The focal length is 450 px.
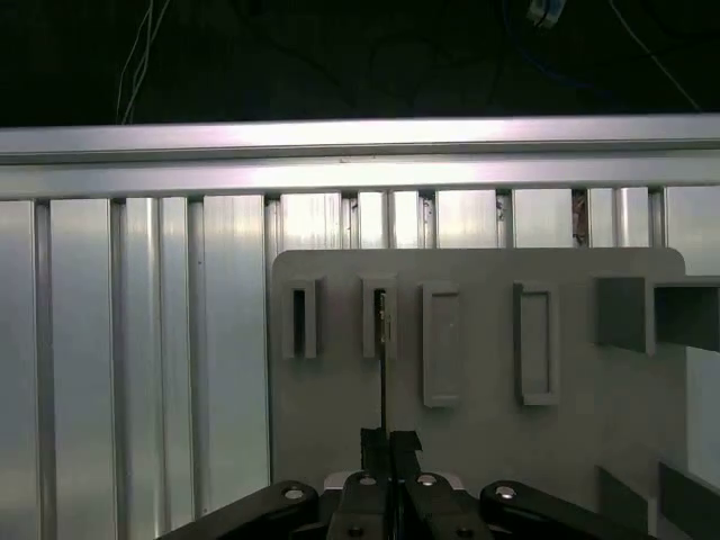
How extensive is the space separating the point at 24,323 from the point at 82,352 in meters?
0.034

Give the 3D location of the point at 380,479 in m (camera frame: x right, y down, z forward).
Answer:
(0.006, 0.052, 0.114)

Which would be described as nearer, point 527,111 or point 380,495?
point 380,495

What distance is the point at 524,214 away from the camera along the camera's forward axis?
230 mm

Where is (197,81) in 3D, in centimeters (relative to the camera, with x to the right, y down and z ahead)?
(-38.3, -46.5, 105.4)

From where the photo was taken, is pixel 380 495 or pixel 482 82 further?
pixel 482 82

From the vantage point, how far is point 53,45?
1.065m

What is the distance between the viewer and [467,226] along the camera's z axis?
23.0cm

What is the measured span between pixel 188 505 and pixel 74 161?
7.38 inches

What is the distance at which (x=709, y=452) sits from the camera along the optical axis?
22.8cm

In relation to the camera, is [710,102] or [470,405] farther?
[710,102]

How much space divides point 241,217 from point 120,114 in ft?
3.390

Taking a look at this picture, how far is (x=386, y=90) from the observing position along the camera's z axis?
1.054 m

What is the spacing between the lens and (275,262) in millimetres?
224

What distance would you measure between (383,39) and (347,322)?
3.350ft

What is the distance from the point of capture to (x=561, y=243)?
229 millimetres

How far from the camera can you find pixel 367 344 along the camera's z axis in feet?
0.701

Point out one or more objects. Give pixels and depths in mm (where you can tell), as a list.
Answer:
- ram (383, 370)
- counter (147, 370): 228 mm
- grey fixture (483, 450): 221 mm
